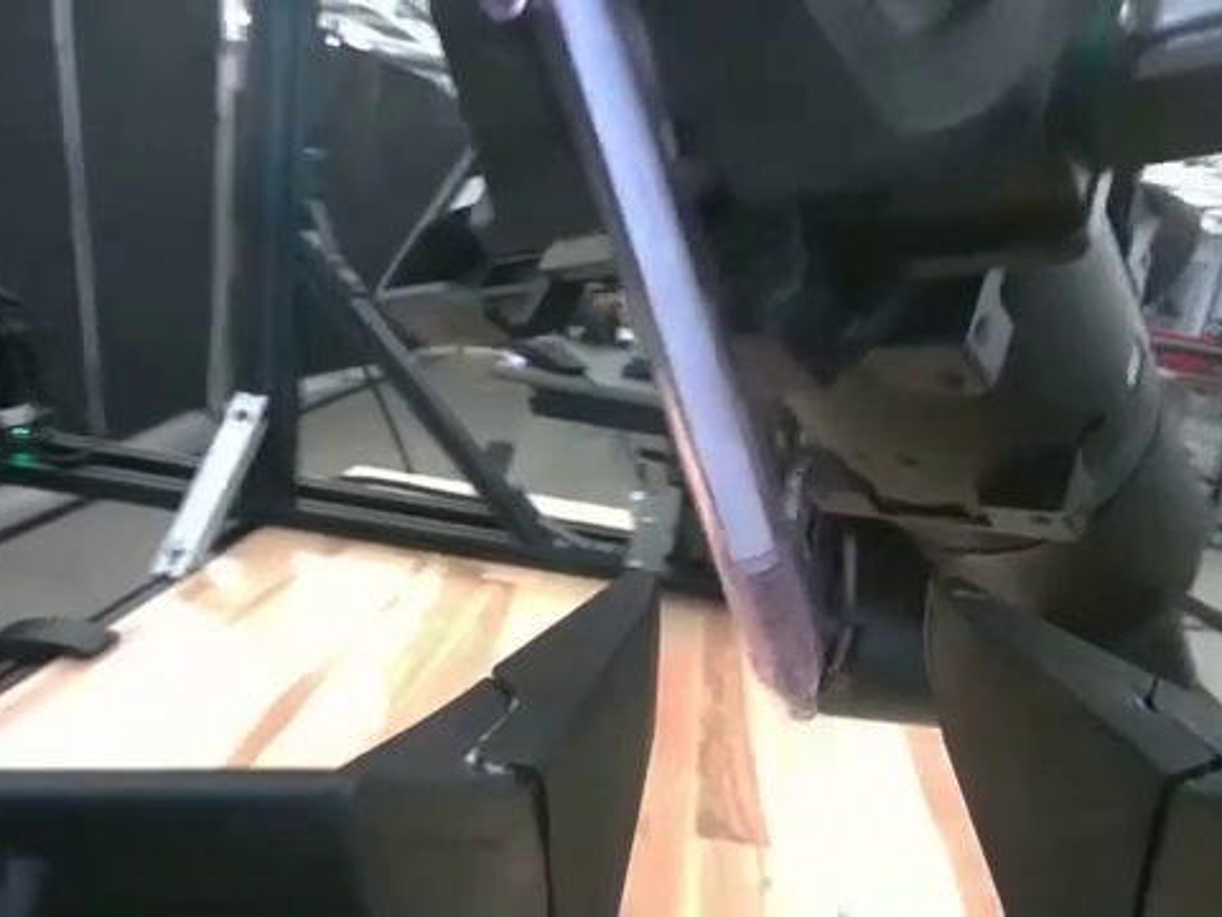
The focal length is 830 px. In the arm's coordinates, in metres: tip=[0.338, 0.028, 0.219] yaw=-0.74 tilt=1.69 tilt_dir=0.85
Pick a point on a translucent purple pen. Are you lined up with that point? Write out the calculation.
Translucent purple pen: pixel (675, 357)
Where the gripper would land if lowered vertically: (798, 605)
Error right in the picture: about -0.022 m
Error up in the picture: about -0.012 m, after correcting for the viewing angle (in raw pixels, the point is above the landing spot)
Picture right, in the arm's axes = (cos(yaw), sin(yaw)) = (cos(-0.74), sin(-0.74)) = (0.738, -0.674)
Picture up, in the arm's axes = (-sin(yaw), cos(yaw)) = (0.674, 0.738)
Move = error right * picture right + error up * picture up = -0.022 * (0.738, -0.674) + (-0.012) * (0.674, 0.738) = (-0.024, 0.006) m
New position = tip + move = (0.338, 0.028) + (-0.024, 0.006) = (0.314, 0.034) m
Length of the move = sqrt((-0.024)^2 + 0.006^2) = 0.025 m
Lined up (within 0.02 m)? 0.025 >= 0.02, so no
